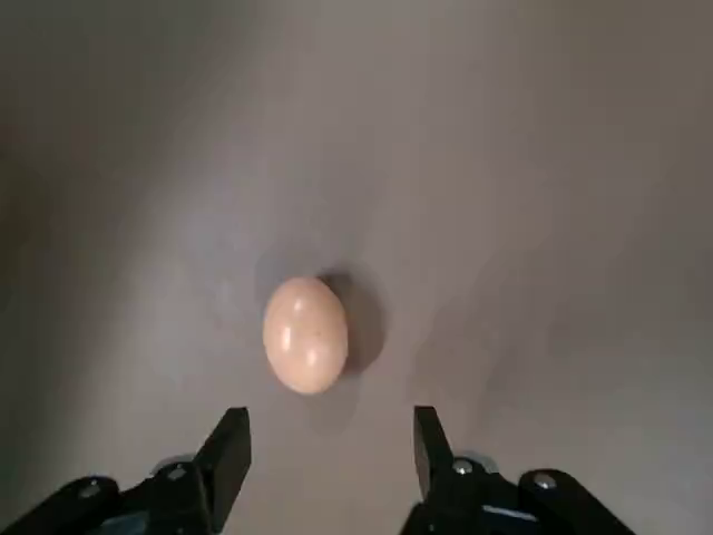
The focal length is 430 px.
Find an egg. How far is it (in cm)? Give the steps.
Location: (305, 317)
Opposite edges: (305, 278), (305, 394)
Apparent size = 394 - 278 = 116 px
Real size ≈ 5.7 cm
Depth = focal length × real size / apparent size = 430 × 5.7 / 116 = 21.1 cm
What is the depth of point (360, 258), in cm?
23.4
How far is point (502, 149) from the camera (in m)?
0.21
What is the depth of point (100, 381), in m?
0.28
